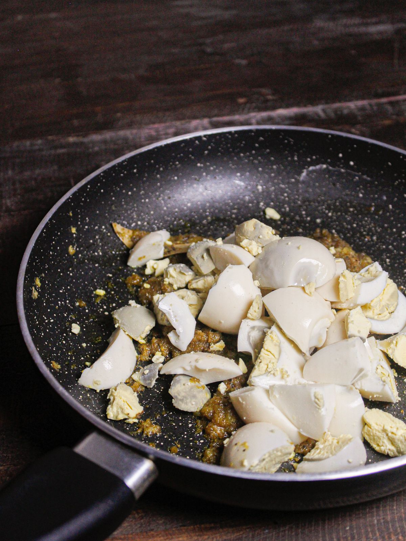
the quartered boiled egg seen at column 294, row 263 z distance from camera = 40.6 centimetres
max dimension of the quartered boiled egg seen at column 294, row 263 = 4.7 centimetres
